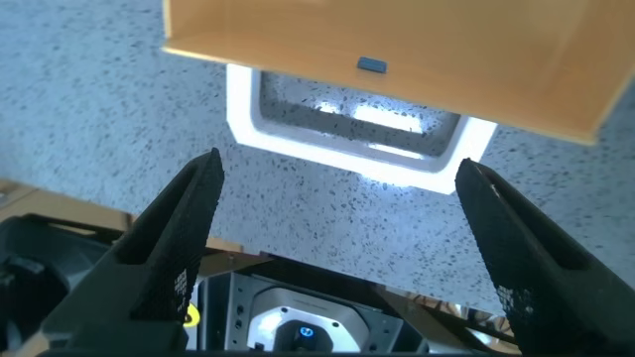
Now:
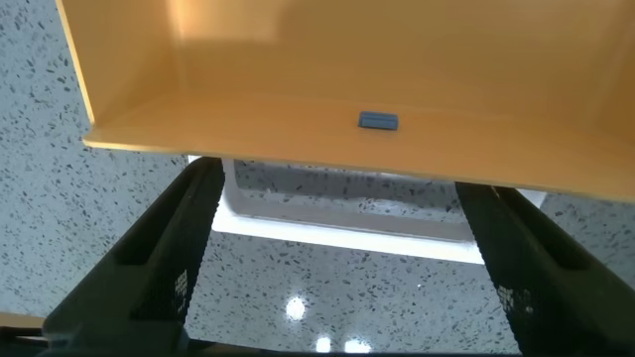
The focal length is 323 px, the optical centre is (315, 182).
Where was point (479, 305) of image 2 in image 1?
[439, 228]
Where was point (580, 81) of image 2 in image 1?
[540, 32]
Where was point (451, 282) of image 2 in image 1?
[419, 202]
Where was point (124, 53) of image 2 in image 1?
out of view
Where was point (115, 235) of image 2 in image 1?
[146, 127]
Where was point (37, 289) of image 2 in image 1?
[73, 170]
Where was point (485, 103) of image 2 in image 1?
[463, 42]
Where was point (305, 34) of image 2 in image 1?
out of view
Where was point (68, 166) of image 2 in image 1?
[117, 59]
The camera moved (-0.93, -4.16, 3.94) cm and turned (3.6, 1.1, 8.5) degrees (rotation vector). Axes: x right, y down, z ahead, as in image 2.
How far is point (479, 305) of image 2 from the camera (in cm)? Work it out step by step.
Same point in image 1: (439, 228)
Lens distortion: small
Corrected for the turn = (439, 228) rotated by (-3.6, -1.1, -8.5) degrees = (440, 230)
Shift in y = 230 - 305 = -75 px
Pixels from centre = 230 - 182 = 48 px
Depth = (focal length * move down - pixels from centre * move ahead) / shift = (323 * (-4.16) - 48 * 3.94) / (-75) = (-1343.68 - 189.12) / (-75) = -1532.8 / (-75) = 20.4 cm
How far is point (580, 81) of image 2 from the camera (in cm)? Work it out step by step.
Same point in image 1: (540, 32)
Lens distortion: small
Corrected for the turn = (540, 32) rotated by (-3.6, -1.1, -8.5) degrees = (503, 28)
Shift in x = 503 - 580 = -77 px
Pixels from centre = 503 - 315 = 188 px
Depth = (focal length * move right - pixels from centre * move ahead) / shift = (323 * (-0.93) - 188 * 3.94) / (-77) = (-300.39 - 740.72) / (-77) = -1041.11 / (-77) = 13.5 cm
